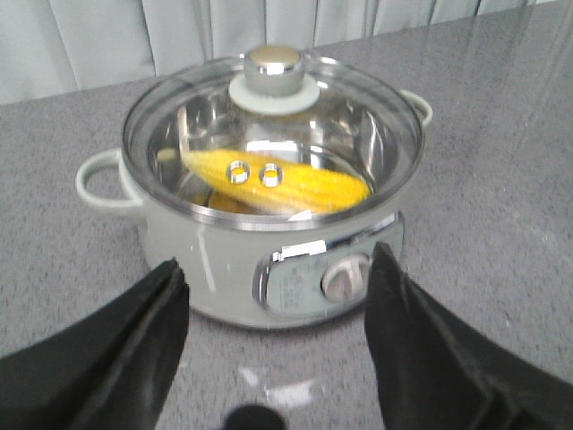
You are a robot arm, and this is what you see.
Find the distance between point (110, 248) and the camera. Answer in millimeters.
432 millimeters
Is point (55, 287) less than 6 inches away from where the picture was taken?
No
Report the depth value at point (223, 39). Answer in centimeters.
71.1 centimeters
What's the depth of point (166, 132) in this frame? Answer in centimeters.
37.8 centimeters
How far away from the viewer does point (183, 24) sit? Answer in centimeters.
66.3 centimeters
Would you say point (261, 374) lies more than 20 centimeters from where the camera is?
Yes
